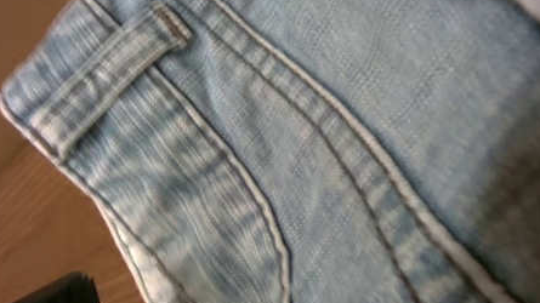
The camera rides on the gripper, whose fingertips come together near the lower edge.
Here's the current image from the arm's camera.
The gripper must shift which way to line up with the denim seen at [382, 139], left or right?
(A) left (B) right
=> B
How far should I advance the hand so its fingertips are level with the denim seen at [382, 139]?
=> 0.8 cm.
